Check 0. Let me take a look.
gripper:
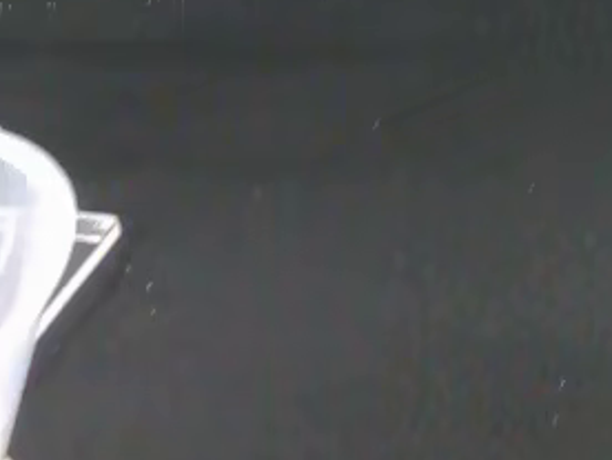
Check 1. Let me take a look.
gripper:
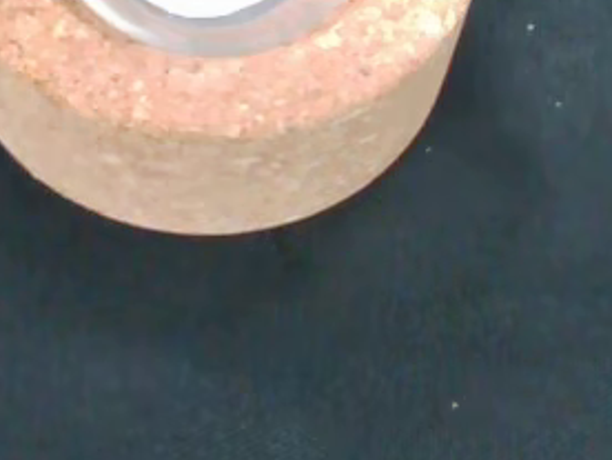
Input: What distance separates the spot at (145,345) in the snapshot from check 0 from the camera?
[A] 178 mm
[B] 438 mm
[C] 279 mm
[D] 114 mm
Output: [B] 438 mm
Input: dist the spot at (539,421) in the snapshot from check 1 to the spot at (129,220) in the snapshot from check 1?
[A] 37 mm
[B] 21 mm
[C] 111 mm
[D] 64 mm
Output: [D] 64 mm
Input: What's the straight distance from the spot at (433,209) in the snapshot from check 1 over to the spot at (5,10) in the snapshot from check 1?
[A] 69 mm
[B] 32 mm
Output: [A] 69 mm
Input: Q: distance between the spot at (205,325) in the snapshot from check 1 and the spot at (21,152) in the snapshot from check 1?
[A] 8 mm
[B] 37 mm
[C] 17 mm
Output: [B] 37 mm
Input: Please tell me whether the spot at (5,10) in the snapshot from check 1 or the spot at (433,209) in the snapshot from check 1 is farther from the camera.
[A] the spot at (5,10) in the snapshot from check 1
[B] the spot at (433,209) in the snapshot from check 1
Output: [B] the spot at (433,209) in the snapshot from check 1
